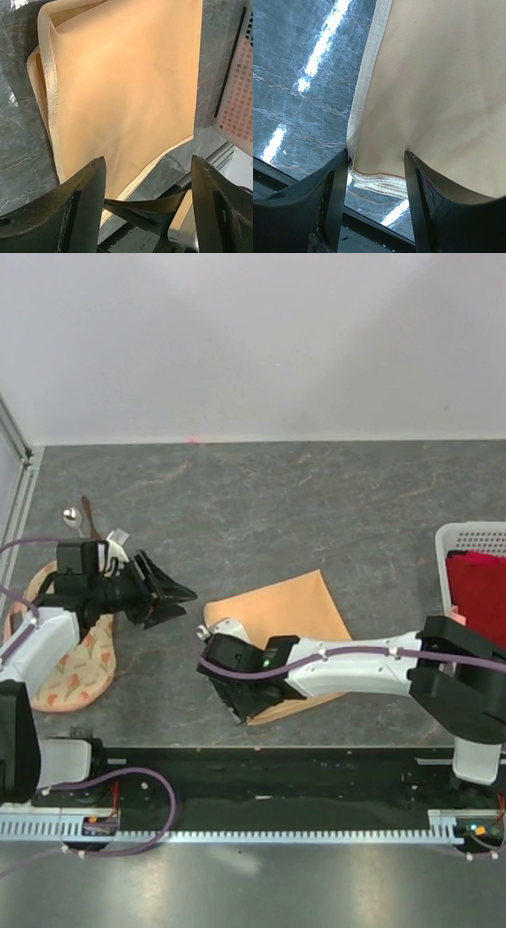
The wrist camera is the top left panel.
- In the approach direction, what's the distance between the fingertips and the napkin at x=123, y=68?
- 15 centimetres
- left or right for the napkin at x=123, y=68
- Left
